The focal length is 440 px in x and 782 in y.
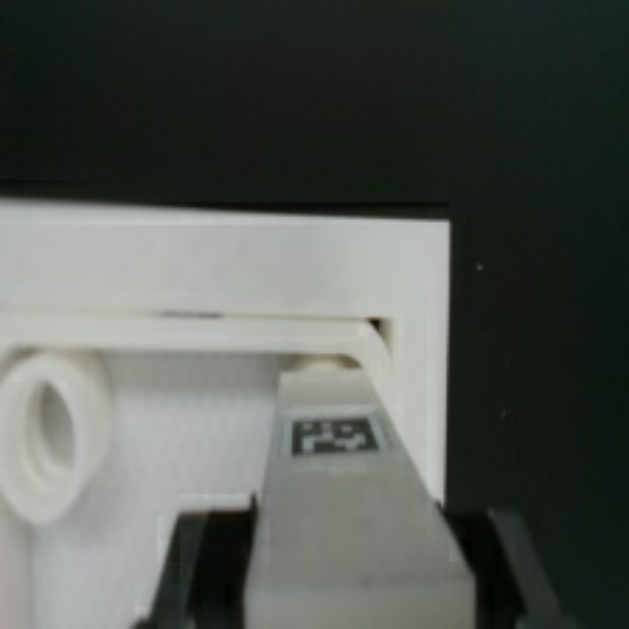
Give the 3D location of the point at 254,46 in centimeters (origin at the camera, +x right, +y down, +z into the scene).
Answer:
(-2.7, -6.1, 18.2)

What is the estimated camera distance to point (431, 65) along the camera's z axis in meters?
0.187

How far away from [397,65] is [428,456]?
0.298ft

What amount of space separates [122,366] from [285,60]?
9.8cm

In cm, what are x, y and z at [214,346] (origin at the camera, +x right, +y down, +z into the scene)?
(-3.8, 0.8, 16.0)

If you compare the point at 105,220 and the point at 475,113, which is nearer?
the point at 105,220

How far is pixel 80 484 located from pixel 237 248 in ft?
0.245

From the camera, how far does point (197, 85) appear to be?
18.2cm

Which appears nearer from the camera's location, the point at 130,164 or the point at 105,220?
the point at 105,220

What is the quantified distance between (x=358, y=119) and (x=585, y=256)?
10.5cm

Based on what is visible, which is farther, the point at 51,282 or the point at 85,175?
the point at 85,175

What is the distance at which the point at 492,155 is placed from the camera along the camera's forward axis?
7.47 inches

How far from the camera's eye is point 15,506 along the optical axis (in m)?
0.159

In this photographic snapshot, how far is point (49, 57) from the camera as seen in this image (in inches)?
7.01

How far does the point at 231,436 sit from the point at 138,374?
0.041m

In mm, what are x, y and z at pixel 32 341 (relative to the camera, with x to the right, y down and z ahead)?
(-101, 6, 157)

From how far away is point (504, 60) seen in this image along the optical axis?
0.188 metres

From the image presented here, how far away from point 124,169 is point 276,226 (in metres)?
0.070

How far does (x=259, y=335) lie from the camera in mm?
161

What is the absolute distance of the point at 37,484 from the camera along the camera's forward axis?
6.54 inches

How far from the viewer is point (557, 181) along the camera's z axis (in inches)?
7.55
